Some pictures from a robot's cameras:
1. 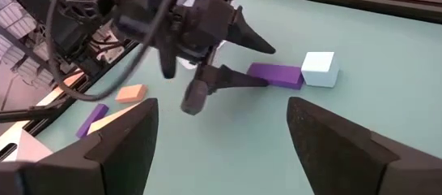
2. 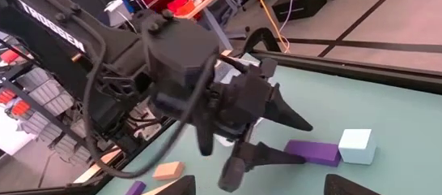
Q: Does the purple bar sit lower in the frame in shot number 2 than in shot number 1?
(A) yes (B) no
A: A
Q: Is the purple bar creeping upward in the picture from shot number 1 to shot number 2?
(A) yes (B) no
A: B
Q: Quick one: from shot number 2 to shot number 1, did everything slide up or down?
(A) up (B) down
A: A
